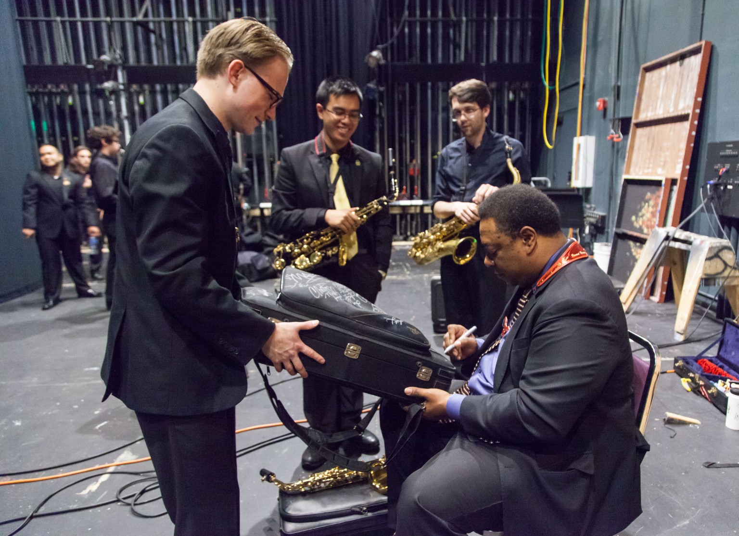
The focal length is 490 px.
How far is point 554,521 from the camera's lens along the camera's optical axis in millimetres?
1286

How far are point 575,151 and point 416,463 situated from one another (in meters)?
6.16

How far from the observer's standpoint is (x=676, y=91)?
4777 mm

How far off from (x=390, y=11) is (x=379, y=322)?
782 centimetres

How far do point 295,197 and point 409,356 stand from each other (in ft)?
4.38

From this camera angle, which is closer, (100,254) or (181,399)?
(181,399)

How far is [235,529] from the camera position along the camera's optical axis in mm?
1369

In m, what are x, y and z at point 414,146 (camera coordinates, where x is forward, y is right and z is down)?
(8.53, 0.78, -2.12)

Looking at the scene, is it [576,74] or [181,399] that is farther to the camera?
[576,74]

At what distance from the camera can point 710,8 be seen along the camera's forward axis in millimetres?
4340

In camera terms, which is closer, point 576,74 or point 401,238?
point 576,74

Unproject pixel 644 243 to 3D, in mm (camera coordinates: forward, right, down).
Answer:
(5156, 2886, -255)

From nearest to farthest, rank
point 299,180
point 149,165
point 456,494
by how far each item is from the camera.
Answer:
point 149,165, point 456,494, point 299,180

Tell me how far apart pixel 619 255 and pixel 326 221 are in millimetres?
4449

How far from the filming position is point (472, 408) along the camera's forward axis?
1.36m

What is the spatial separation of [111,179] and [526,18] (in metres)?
6.75

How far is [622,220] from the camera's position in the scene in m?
5.64

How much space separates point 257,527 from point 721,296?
4.21m

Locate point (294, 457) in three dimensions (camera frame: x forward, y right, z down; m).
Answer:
(2.50, -0.38, 0.96)

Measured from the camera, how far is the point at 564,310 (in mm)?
1236

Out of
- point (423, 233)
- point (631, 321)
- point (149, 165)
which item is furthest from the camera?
point (631, 321)

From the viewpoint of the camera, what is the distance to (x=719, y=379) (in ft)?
9.50

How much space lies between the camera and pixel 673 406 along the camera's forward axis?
2.84m
